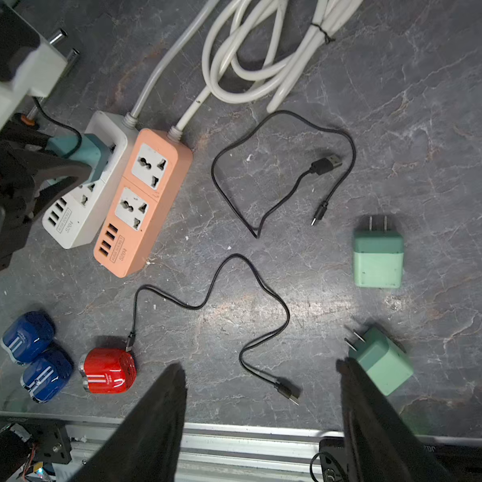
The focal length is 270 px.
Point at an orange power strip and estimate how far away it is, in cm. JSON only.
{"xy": [160, 159], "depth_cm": 27.3}
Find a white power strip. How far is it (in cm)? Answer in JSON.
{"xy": [74, 218], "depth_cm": 31.4}
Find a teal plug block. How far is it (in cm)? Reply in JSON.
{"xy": [384, 362], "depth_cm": 25.8}
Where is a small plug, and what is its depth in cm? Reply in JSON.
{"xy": [328, 163], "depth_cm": 24.4}
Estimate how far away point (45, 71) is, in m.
0.169
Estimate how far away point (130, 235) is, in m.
0.299
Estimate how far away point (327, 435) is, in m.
0.317
